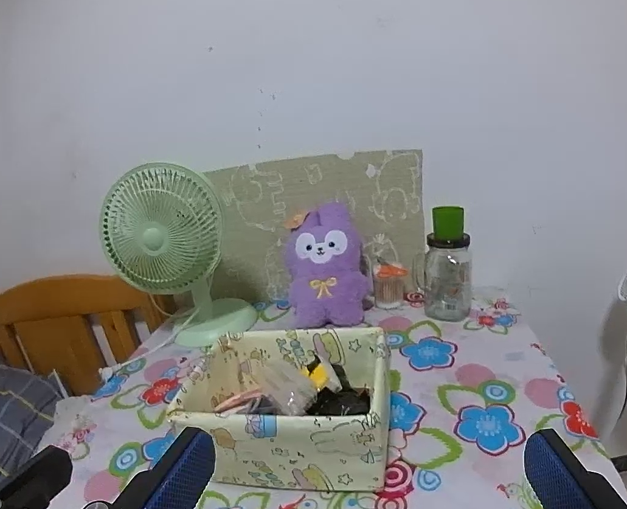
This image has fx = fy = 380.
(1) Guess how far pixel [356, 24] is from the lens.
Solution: 612 millimeters
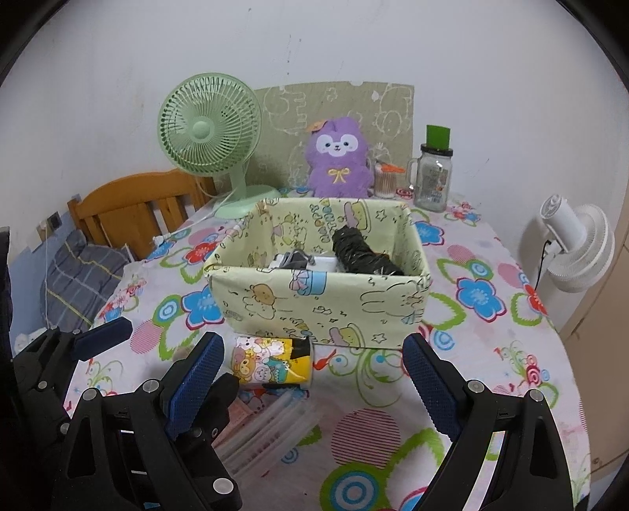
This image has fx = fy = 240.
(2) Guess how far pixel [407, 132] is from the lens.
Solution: 499 millimeters
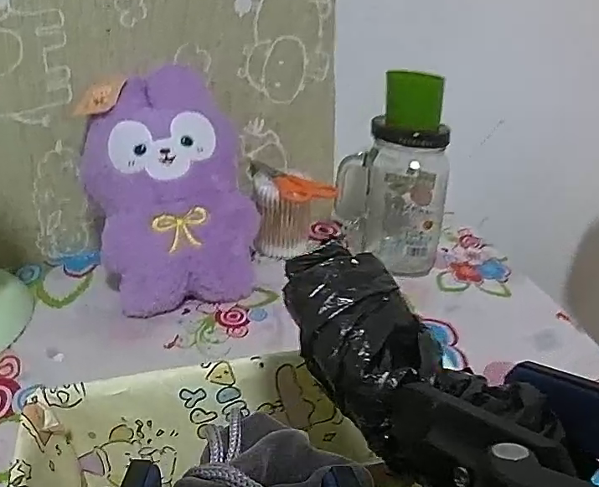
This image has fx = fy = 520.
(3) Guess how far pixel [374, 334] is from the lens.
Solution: 142 millimeters
